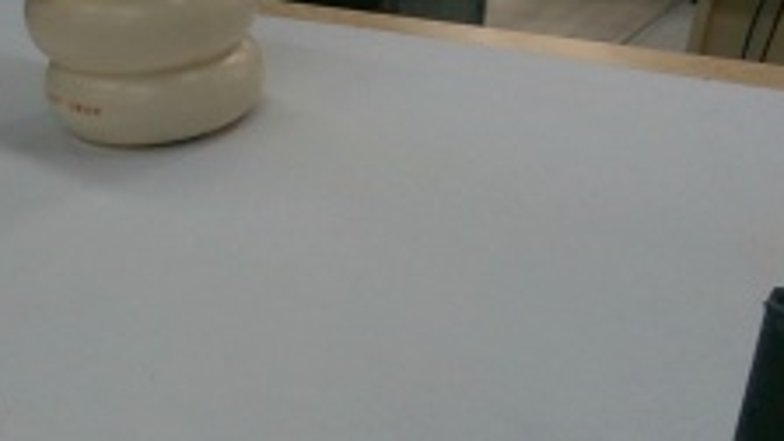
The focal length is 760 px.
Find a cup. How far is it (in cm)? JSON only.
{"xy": [145, 26], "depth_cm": 31.2}
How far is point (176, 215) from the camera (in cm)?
29.2
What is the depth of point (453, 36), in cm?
50.5
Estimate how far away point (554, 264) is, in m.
0.250
